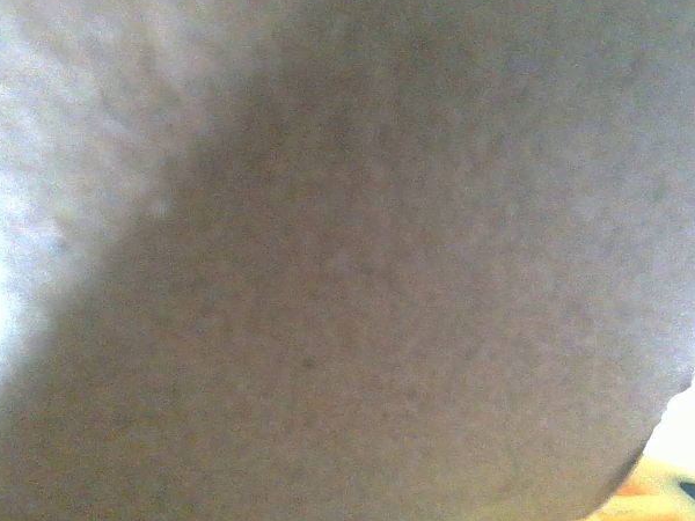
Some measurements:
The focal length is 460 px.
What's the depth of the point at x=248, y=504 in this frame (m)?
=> 0.048 m
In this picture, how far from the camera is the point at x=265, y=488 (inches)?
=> 1.9 in
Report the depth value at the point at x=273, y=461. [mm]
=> 47 mm
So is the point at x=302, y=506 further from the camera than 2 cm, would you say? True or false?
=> true
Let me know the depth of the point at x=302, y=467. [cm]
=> 4.8 cm
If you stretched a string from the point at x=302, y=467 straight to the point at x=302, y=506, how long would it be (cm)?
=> 0.6 cm
